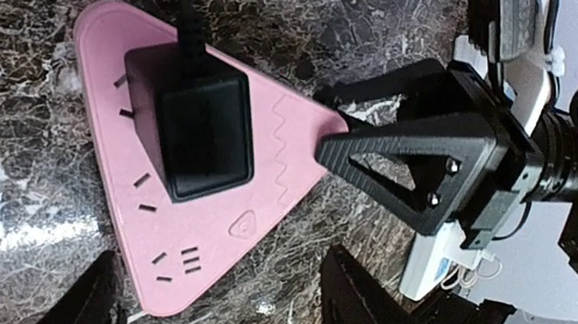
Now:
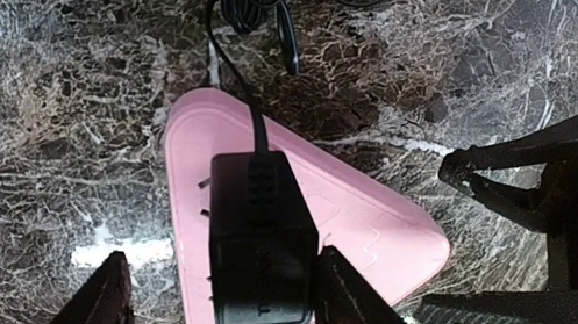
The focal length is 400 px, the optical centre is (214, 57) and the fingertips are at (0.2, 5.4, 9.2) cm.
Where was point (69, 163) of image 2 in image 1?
out of view
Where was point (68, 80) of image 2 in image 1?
out of view
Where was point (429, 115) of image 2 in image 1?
[299, 72]
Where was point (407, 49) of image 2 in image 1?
[281, 10]
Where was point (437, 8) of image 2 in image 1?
out of view
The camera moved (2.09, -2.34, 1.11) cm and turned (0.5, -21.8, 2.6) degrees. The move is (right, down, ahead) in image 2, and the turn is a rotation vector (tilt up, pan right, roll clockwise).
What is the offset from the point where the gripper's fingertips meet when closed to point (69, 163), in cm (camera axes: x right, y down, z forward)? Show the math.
Same point in image 1: out of view, so can't triangulate
Depth ≈ 15.4 cm
Right of the camera ≈ -6.0 cm
Down from the camera ≈ 4.4 cm
From the fingertips = (right, down, depth) − fingertips = (-6.0, 4.4, 15.4) − (0.2, 5.4, 9.2) = (-6.2, -1.0, 6.2) cm
Between the fingers? no
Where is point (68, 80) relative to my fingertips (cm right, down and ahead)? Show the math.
Same point in image 1: out of view, so can't triangulate
Depth ≈ 15.0 cm
Right of the camera ≈ -5.8 cm
Down from the camera ≈ 0.9 cm
From the fingertips = (right, down, depth) − fingertips = (-5.8, 0.9, 15.0) − (0.2, 5.4, 9.2) = (-6.0, -4.5, 5.8) cm
Between the fingers? no
